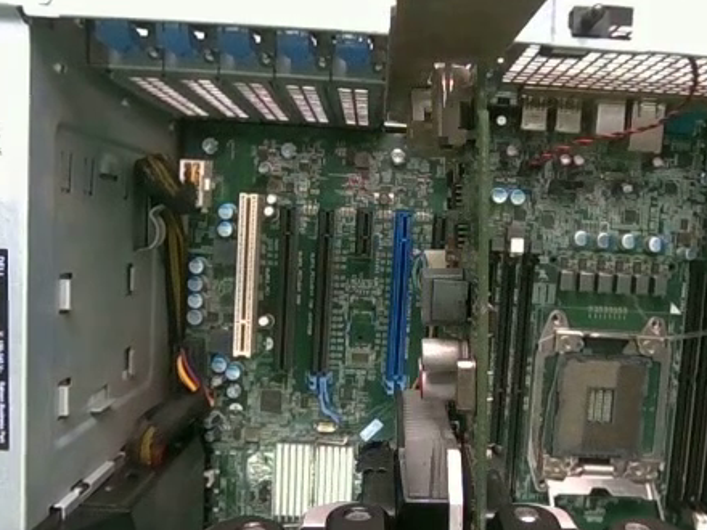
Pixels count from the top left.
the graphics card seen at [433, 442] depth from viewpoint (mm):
131
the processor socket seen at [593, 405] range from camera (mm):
343
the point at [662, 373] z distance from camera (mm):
342
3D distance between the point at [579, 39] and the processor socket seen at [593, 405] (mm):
222
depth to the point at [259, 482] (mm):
352
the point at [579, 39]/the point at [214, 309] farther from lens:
point at [214, 309]
